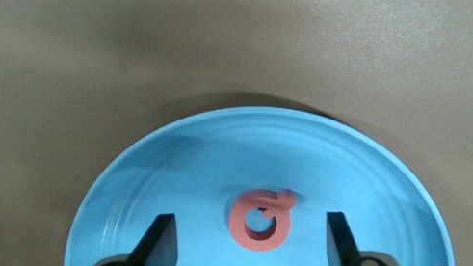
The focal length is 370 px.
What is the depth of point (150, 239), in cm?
13.0
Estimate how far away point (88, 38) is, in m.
0.19
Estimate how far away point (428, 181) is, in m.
0.20
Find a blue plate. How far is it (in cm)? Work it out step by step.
Location: (189, 169)
Endpoints: (78, 212), (441, 215)
Apparent span = sqrt((441 - 78)^2 + (215 - 212)^2) = 363 px
Physical span ≈ 17.4 cm
Depth = focal length * physical span / apparent span = 370 * 17.4 / 363 = 17.7 cm
